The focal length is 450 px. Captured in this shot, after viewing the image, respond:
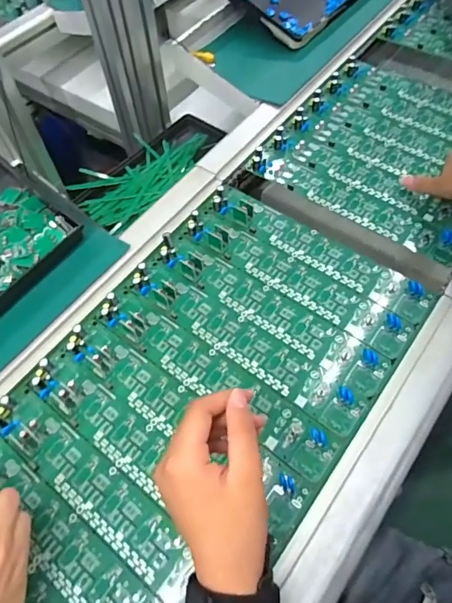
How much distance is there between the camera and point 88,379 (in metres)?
0.453

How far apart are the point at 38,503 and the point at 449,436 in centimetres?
98.4

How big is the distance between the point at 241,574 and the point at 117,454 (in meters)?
0.184

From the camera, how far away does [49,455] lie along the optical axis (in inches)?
16.41

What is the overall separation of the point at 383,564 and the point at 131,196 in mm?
570

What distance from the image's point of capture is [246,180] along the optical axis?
2.045ft

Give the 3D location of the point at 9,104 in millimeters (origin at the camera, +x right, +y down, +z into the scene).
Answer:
(-261, -238, 532)

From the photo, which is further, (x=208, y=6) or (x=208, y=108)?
(x=208, y=6)

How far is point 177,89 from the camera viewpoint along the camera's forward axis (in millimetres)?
784

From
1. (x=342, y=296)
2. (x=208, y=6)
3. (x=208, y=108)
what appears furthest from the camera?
(x=208, y=6)

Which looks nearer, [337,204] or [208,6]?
[337,204]

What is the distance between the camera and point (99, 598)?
35.7cm

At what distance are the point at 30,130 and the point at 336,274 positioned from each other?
43.0cm

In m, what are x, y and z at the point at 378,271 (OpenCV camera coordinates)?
(0.167, -0.033, 0.505)

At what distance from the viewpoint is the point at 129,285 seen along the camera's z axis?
0.505 m

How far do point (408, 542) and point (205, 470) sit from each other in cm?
36.5

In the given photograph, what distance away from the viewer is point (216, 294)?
1.635 feet

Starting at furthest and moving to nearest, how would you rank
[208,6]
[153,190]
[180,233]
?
1. [208,6]
2. [153,190]
3. [180,233]

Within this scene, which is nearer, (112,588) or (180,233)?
(112,588)

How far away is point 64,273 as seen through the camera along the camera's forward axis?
1.702ft

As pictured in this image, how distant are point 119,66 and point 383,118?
427 millimetres

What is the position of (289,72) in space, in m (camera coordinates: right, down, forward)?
(0.098, -0.357, 0.704)

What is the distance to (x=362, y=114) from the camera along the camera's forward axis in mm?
640
